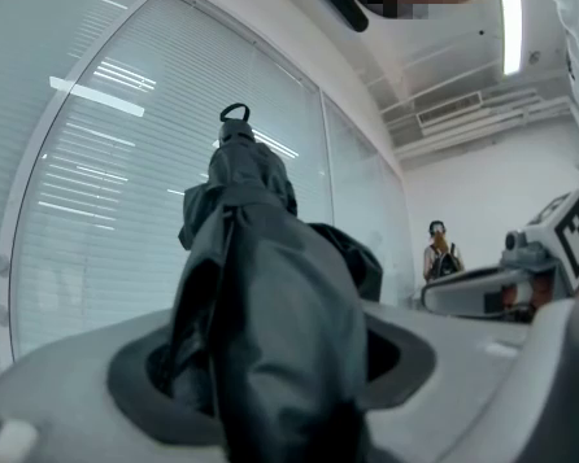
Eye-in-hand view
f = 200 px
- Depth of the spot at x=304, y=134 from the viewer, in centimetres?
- 99.1 centimetres
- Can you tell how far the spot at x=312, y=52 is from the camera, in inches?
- 52.5 inches
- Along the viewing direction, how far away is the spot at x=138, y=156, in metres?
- 0.389 metres
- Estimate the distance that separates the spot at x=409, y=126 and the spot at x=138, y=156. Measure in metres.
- 3.983 metres
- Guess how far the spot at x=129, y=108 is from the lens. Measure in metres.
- 0.360 metres
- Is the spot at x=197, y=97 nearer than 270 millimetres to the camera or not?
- no
